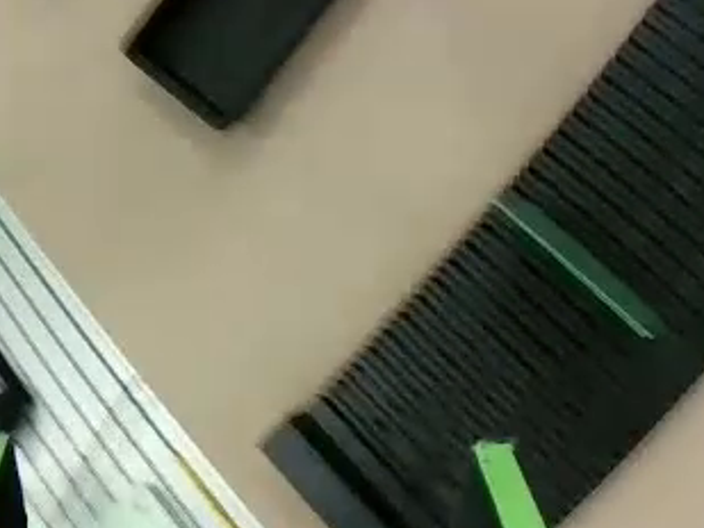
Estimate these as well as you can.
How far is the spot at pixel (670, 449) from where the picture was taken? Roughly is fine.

492 millimetres

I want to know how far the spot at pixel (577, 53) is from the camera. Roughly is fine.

548 millimetres

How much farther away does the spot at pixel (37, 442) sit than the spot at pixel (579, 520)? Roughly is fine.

321 millimetres

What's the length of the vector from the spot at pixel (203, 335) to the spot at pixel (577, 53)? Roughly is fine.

349 millimetres

